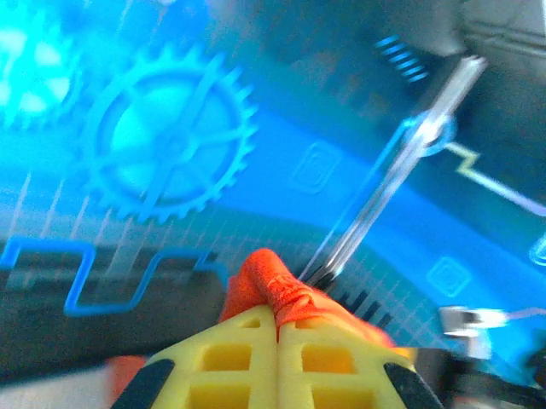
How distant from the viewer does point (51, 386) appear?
23.07 inches

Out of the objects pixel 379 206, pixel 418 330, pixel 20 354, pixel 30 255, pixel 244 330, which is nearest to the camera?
pixel 244 330

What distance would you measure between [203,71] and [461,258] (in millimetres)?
691

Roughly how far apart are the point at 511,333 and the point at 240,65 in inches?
29.51

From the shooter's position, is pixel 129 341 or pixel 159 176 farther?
pixel 129 341

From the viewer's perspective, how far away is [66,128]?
16.06 inches

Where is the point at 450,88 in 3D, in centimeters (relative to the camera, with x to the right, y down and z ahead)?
(44.1, -28.9, 81.9)

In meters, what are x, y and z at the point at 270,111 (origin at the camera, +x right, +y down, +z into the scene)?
(-0.005, -0.160, 0.574)

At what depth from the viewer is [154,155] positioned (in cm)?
49.7

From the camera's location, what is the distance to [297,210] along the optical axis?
77.5 centimetres

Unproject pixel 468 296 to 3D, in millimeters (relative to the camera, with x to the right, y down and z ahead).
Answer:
(444, 211, 746)

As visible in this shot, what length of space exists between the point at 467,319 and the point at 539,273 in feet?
1.282

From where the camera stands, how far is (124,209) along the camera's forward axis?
519mm

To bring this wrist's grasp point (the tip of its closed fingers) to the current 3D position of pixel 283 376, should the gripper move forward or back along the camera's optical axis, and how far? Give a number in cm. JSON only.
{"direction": "back", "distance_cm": 3.5}

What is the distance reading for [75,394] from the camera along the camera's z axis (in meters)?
0.595

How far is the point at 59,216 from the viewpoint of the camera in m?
0.464

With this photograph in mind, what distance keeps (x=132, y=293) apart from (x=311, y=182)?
0.432 metres

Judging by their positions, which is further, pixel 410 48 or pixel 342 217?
pixel 342 217

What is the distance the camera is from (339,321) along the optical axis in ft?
0.280

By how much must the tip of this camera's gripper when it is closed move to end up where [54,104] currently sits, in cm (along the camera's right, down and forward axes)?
(-25.9, -15.2, 29.4)

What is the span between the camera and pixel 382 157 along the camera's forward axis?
33.46 inches

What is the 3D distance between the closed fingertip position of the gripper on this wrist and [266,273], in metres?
0.015

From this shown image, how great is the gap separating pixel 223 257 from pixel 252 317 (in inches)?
25.70

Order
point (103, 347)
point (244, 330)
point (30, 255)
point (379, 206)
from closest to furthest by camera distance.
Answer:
point (244, 330)
point (30, 255)
point (103, 347)
point (379, 206)

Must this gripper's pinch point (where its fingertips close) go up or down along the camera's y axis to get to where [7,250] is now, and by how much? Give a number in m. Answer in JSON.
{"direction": "down", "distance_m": 0.030}

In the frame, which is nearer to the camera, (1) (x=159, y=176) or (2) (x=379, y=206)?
(1) (x=159, y=176)

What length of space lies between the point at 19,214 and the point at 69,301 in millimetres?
190
